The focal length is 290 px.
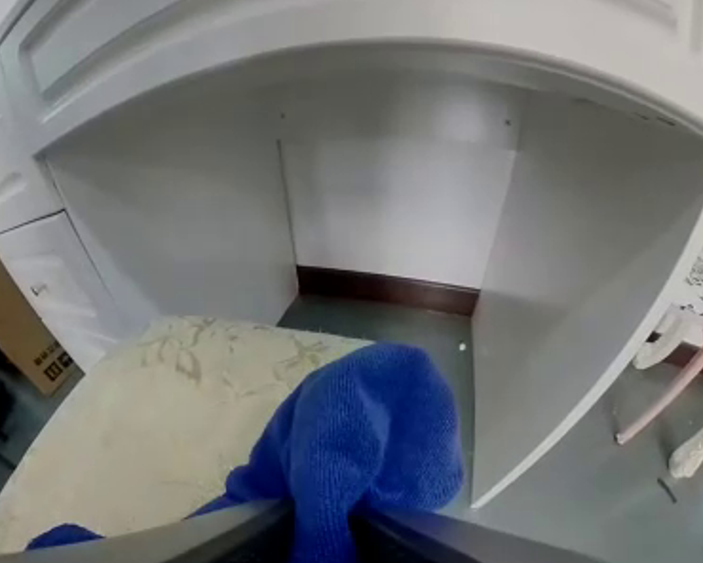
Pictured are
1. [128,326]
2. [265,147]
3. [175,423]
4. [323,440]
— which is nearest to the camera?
[323,440]

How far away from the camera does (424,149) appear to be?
2.232ft

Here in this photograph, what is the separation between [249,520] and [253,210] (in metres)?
0.694

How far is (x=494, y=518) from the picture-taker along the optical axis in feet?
1.279

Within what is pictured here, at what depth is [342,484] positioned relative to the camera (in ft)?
0.258

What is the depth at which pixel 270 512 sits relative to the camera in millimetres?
71

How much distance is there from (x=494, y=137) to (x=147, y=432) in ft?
2.574

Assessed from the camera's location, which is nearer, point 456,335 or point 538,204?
point 538,204

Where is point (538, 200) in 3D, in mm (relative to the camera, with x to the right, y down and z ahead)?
(318, -150, 463)

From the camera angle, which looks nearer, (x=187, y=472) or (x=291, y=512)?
(x=291, y=512)

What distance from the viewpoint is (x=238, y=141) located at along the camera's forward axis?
594 millimetres

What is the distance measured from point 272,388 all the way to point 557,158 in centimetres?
50.2

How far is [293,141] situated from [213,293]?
44.8 centimetres

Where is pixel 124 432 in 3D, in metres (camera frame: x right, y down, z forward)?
(-0.128, 0.078, 0.117)

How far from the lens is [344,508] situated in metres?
0.075

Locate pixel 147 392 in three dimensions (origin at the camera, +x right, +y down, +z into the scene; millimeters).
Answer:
(-125, 62, 141)

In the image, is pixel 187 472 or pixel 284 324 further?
pixel 284 324

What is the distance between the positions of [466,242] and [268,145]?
1.851 ft

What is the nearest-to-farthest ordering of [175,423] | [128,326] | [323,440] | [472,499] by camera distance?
[323,440] → [175,423] → [128,326] → [472,499]

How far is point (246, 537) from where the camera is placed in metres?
0.054

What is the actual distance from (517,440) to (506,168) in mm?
592

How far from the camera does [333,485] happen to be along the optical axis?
0.078m

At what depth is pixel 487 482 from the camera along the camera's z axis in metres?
0.382
